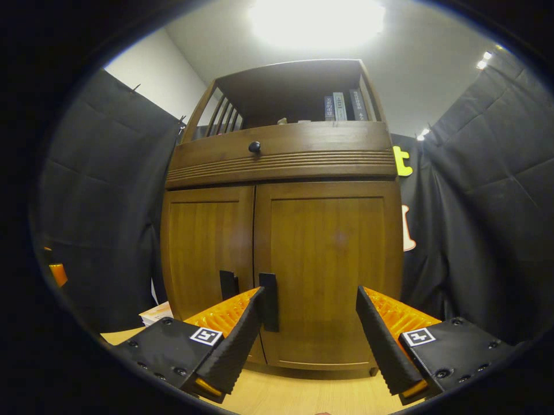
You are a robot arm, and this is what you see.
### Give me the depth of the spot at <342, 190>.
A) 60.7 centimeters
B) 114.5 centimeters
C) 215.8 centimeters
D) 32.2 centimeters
D

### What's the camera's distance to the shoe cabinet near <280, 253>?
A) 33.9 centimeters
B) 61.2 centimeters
A

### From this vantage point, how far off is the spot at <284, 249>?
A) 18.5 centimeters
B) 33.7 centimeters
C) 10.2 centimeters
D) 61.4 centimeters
B

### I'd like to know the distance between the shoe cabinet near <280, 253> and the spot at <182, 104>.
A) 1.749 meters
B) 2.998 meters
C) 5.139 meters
A

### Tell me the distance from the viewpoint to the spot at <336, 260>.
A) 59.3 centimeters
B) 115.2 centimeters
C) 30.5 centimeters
C

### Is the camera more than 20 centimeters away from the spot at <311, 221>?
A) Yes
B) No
A

